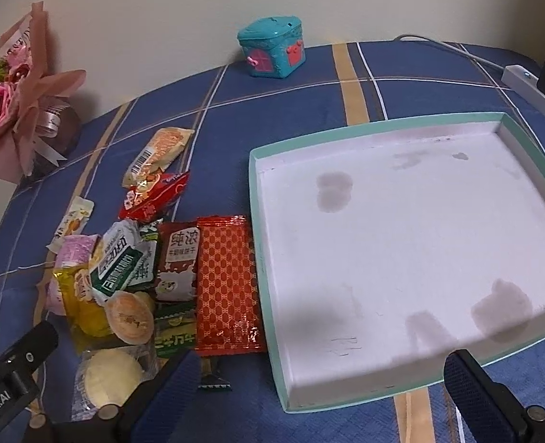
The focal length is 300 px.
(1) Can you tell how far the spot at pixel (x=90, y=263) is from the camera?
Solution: approx. 25.2 centimeters
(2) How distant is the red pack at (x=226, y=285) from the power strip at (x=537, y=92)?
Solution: approx. 47.4 centimeters
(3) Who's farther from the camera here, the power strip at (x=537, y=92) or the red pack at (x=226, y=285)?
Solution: the power strip
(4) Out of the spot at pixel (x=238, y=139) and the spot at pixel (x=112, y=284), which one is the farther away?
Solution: the spot at pixel (x=238, y=139)
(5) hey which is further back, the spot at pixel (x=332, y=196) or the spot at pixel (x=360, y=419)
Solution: the spot at pixel (x=332, y=196)
